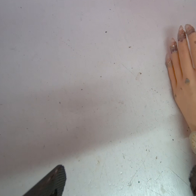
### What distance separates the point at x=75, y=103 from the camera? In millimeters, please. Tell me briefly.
Roughly 200 mm from the viewpoint.

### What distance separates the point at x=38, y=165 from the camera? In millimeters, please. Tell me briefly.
Roughly 180 mm from the viewpoint.

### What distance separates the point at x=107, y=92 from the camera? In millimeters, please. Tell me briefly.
Roughly 207 mm from the viewpoint.

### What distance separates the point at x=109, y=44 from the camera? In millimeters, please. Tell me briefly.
Roughly 228 mm from the viewpoint.

